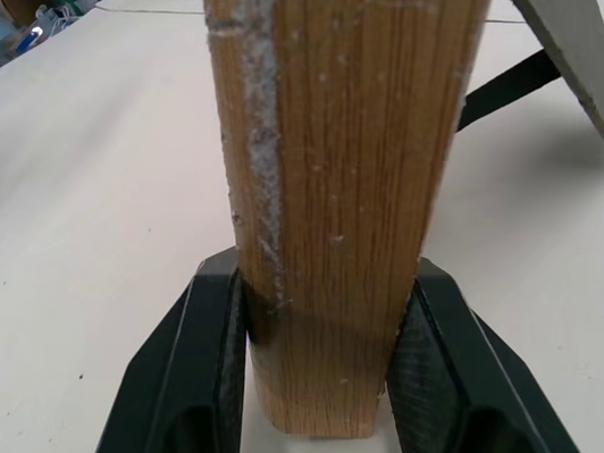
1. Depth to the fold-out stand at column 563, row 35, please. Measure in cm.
9.9 cm
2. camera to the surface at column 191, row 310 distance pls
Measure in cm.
6.6 cm
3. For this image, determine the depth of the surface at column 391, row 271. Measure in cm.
6.7 cm
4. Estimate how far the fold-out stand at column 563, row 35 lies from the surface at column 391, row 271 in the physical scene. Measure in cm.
7.2 cm
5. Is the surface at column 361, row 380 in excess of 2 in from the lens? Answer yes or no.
yes
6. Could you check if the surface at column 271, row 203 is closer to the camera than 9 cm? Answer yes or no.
yes
